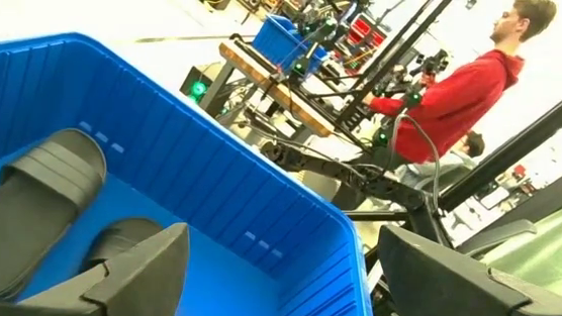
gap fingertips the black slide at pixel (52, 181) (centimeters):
35.7
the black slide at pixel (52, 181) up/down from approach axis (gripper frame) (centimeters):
6.6 down
